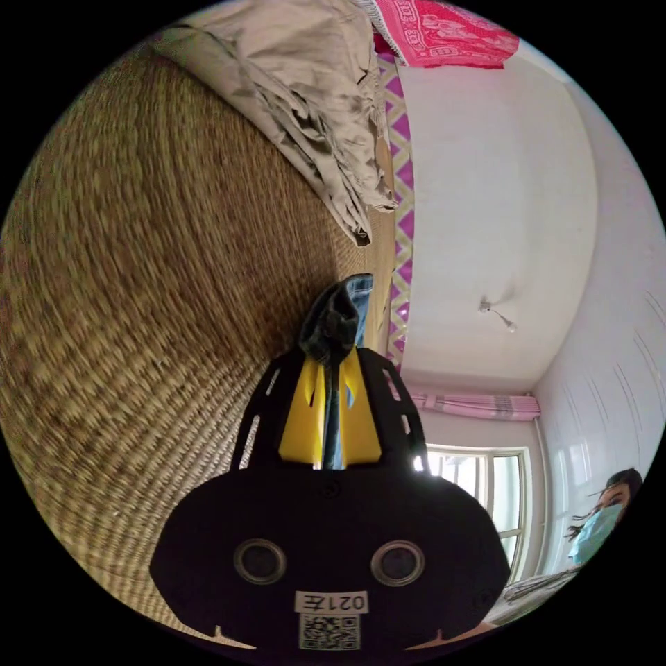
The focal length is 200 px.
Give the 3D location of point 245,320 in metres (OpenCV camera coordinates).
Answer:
(-0.054, -0.011, 0.112)

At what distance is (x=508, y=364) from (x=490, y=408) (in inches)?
23.60

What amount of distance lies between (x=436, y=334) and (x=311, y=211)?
2.16m

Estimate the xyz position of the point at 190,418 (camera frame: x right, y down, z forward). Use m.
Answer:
(-0.071, 0.039, 0.075)

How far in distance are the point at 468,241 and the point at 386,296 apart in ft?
3.42

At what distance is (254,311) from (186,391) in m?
0.06

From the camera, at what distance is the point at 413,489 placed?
45 millimetres

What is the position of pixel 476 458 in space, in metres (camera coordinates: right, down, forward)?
(1.922, 1.617, 1.937)

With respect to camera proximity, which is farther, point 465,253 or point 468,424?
point 468,424

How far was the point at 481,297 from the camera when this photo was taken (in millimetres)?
1559

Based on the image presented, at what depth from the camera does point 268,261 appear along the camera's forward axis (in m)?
0.12

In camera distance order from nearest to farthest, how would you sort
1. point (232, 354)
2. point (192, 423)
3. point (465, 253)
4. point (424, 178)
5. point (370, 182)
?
point (192, 423) < point (232, 354) < point (370, 182) < point (424, 178) < point (465, 253)

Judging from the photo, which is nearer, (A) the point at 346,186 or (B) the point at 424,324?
(A) the point at 346,186

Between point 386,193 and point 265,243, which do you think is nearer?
point 265,243

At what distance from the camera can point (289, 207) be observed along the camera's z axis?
0.445 ft

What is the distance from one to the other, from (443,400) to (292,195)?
2.61 m

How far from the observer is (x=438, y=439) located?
1.94 meters

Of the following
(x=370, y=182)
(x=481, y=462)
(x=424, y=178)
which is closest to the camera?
(x=370, y=182)

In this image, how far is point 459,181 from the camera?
102.2 centimetres

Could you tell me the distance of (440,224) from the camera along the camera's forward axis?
1.31 meters

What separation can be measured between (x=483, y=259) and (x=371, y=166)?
6.009ft

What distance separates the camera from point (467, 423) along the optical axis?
1988 millimetres

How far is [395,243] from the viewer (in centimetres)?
152.9
